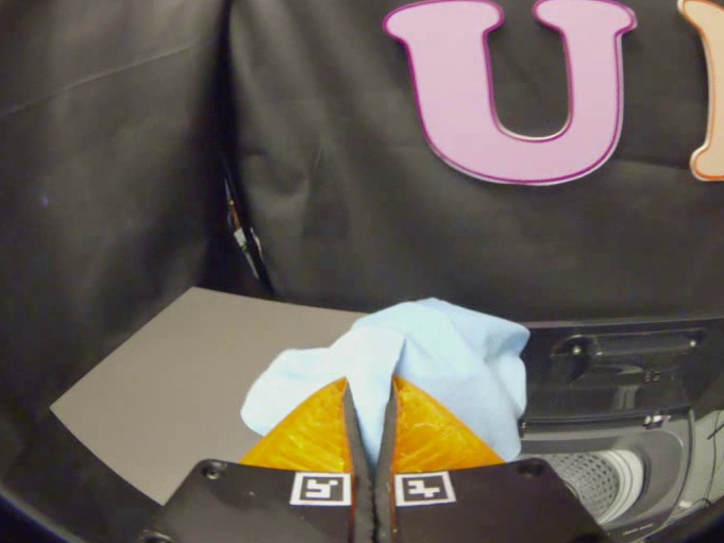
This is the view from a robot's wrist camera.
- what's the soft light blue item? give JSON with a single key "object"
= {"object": "cloth"}
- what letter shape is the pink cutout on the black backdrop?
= a capital U
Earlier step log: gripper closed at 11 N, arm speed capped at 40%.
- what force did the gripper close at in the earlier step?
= 11 N
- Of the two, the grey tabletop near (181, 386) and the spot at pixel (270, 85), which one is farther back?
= spot at pixel (270, 85)
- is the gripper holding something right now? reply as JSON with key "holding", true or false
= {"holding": true}
